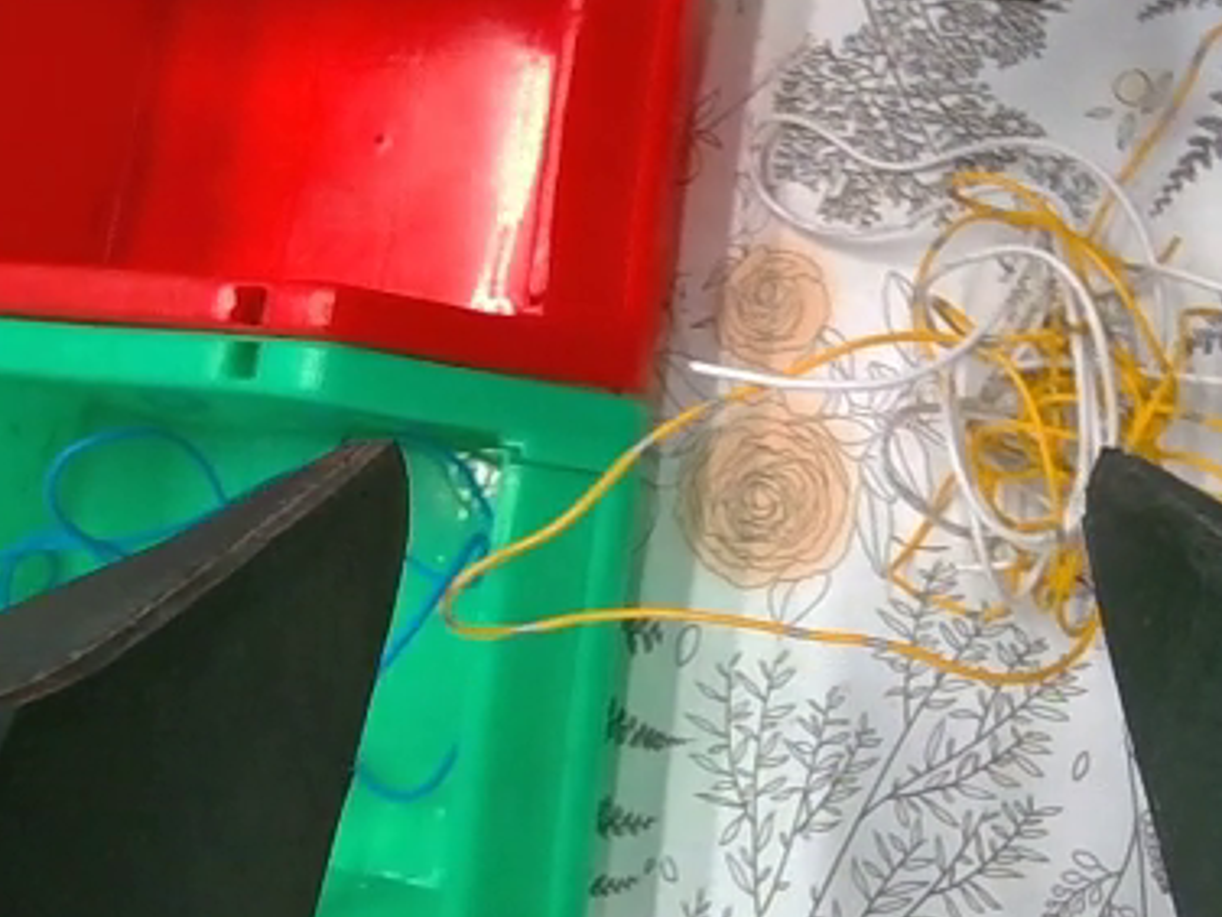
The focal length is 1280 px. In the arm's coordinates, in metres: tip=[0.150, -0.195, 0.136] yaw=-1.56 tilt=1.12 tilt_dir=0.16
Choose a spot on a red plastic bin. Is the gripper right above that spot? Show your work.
Red plastic bin: pixel (287, 37)
Going straight down, the gripper lands at: (925, 537)
Offset right in the picture ≈ -0.164 m
Offset up in the picture ≈ 0.130 m
Picture right, in the arm's axes = (cos(yaw), sin(yaw)) = (cos(-1.56), sin(-1.56)) = (0.011, -1.000)
Picture up, in the arm's axes = (-sin(yaw), cos(yaw)) = (1.000, 0.011)
Move = offset right · picture right + offset up · picture up = -0.164 · (0.011, -1.000) + 0.130 · (1.000, 0.011) = (0.128, 0.165) m
New position = tip + move = (0.150, -0.195) + (0.128, 0.165) = (0.278, -0.030) m
Distance to move = √(0.128² + 0.165²) = 0.209 m
Lined up (within 0.02 m)? 0.209 ≥ 0.02, so no
